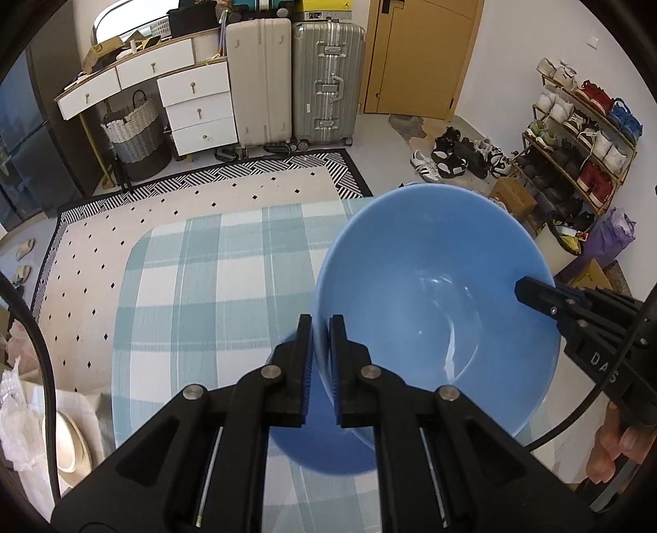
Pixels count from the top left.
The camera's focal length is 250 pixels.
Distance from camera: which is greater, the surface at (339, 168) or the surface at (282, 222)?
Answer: Between the surface at (339, 168) and the surface at (282, 222), the more distant from the lens is the surface at (339, 168).
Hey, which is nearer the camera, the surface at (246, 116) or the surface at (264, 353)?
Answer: Of the surface at (246, 116) and the surface at (264, 353), the camera is closer to the surface at (264, 353).
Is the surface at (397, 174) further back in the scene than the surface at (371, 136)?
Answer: no
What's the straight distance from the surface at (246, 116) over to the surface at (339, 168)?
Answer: A straight line from the surface at (246, 116) to the surface at (339, 168) would be 2.2 feet long.
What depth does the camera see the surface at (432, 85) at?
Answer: Seen from the camera, the surface at (432, 85) lies at a depth of 5.9 feet.
